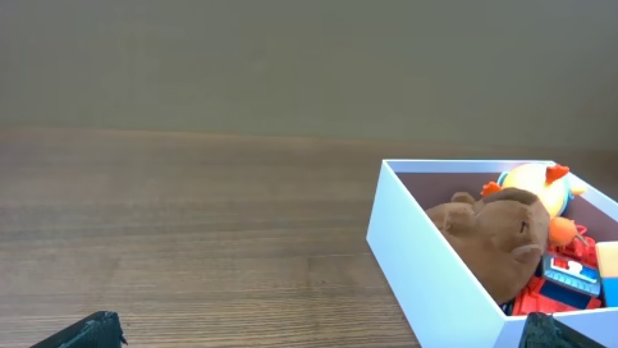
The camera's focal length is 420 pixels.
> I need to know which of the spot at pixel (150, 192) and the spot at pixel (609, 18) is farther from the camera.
The spot at pixel (609, 18).
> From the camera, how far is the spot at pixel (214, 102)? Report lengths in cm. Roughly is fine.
Around 60 centimetres.
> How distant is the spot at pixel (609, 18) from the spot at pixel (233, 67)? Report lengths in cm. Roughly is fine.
Around 56 centimetres.
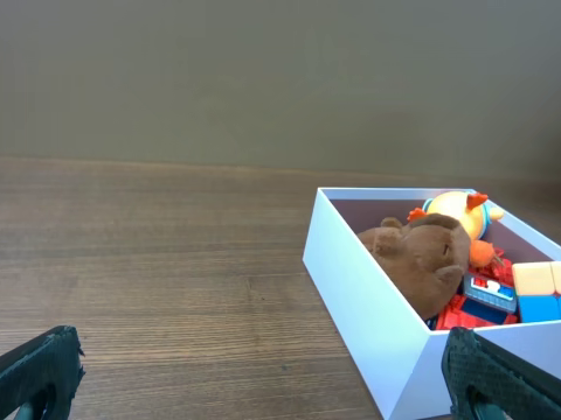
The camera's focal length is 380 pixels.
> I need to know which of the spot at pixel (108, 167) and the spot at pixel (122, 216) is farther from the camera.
The spot at pixel (108, 167).
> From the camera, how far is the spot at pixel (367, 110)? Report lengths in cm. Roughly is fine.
Around 63 centimetres.
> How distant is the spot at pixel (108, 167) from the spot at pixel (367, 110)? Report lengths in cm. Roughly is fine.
Around 42 centimetres.
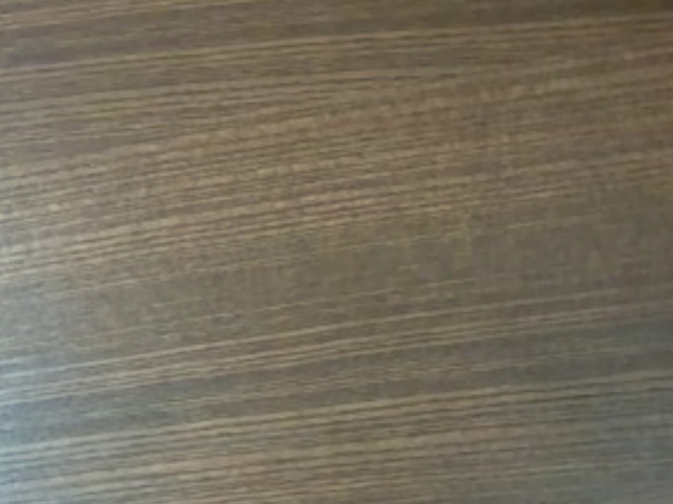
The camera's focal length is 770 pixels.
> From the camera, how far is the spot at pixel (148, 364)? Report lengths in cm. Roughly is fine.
Around 26 centimetres.
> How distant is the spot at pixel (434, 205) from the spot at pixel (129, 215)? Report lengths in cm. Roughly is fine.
Around 10 centimetres.
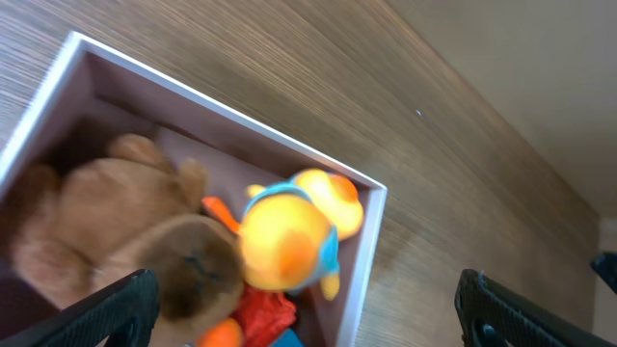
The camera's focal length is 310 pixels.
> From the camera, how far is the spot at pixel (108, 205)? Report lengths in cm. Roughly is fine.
Around 14 centimetres.
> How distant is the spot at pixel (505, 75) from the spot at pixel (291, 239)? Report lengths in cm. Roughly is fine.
Around 41 centimetres.
